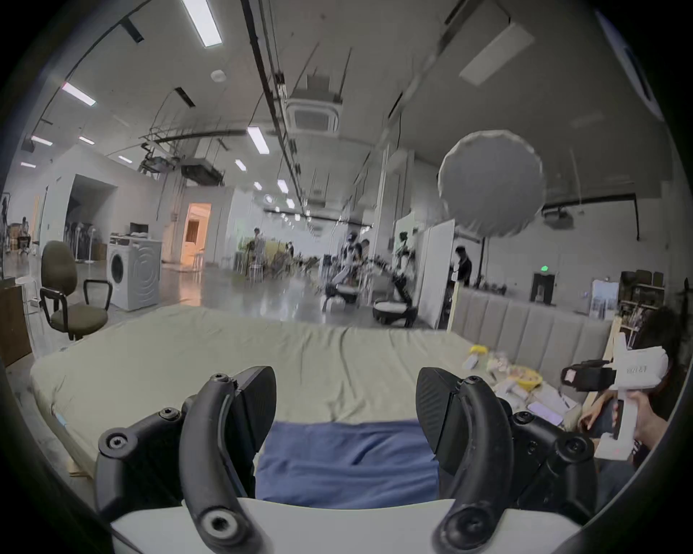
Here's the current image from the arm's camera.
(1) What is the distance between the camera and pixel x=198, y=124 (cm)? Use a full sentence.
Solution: The estimated depth of pixel x=198, y=124 from the camera is 443.8 cm.
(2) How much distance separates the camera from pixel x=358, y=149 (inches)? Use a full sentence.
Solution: In camera coordinates, pixel x=358, y=149 has a depth of 250.9 in.
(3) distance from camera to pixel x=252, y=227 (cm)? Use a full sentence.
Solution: Pixel x=252, y=227 lies at roughly 691.4 cm from the camera.
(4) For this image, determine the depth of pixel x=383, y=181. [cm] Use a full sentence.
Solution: Pixel x=383, y=181 lies at roughly 610.2 cm from the camera.
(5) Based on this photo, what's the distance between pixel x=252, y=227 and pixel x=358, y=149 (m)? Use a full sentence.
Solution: The vector from pixel x=252, y=227 to pixel x=358, y=149 has a length of 4.762 m.
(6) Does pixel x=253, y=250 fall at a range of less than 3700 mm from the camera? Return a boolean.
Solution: False
